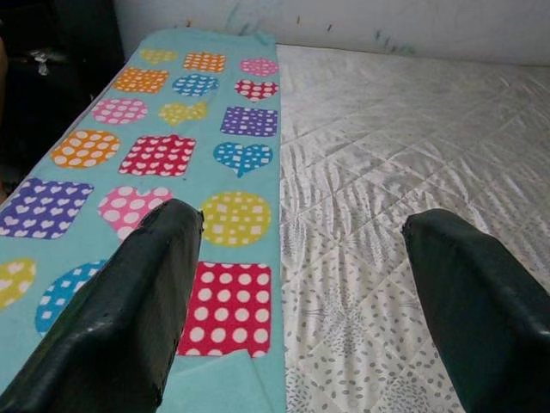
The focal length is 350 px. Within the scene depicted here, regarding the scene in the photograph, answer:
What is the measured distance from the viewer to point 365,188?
696 mm

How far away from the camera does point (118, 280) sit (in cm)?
6.2

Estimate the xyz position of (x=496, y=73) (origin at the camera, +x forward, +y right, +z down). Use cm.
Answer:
(122.7, 76.7, -46.3)

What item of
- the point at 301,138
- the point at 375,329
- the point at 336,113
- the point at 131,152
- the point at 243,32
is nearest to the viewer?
the point at 375,329

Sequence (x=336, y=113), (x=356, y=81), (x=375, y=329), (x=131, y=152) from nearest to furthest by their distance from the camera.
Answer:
(x=375, y=329), (x=131, y=152), (x=336, y=113), (x=356, y=81)

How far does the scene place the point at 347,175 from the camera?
720 millimetres

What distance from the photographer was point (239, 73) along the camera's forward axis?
1.04 m

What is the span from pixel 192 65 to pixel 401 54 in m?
0.79

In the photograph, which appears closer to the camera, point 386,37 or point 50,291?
point 50,291

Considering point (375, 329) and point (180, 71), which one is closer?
point (375, 329)

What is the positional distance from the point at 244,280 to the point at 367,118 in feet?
1.94

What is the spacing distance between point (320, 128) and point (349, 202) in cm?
26.7

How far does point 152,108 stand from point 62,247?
1.438ft

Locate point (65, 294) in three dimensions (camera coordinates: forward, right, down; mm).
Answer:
(474, -285, 120)

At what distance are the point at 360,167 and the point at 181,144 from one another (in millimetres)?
385

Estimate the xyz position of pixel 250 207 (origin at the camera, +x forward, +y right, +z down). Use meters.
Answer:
(0.625, -0.046, 0.004)

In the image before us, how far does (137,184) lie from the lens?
652mm

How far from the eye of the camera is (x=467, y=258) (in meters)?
0.07

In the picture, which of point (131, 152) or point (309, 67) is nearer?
point (131, 152)

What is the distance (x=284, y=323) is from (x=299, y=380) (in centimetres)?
7.6

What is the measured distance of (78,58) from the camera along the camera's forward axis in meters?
1.06

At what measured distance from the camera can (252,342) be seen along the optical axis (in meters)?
0.45

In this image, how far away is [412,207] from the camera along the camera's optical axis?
0.66 meters
